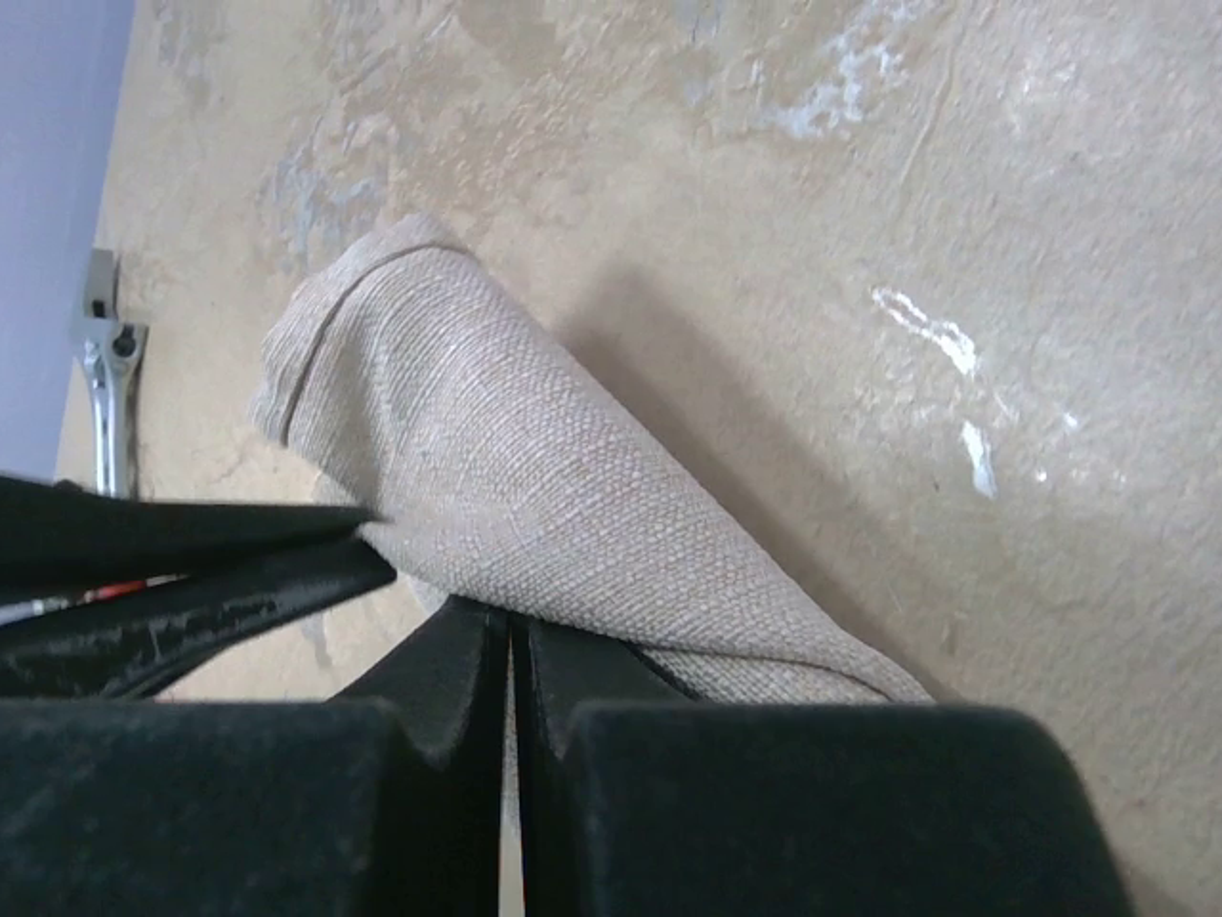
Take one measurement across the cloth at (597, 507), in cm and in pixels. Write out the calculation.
Actual size ≈ 3.1 cm
Endpoints: (503, 606), (658, 445)
Size in pixels = sqrt((658 - 503)^2 + (606 - 445)^2) = 223 px
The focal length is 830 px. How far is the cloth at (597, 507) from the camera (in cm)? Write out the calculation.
Distance = focal length * actual size / size in pixels = 830 * 3.1 / 223 = 11.5 cm
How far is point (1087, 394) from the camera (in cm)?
9.5
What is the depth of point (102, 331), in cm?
35.1
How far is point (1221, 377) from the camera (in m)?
0.086
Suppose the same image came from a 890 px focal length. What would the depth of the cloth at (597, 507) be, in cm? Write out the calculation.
Distance = focal length * actual size / size in pixels = 890 * 3.1 / 223 = 12.4 cm
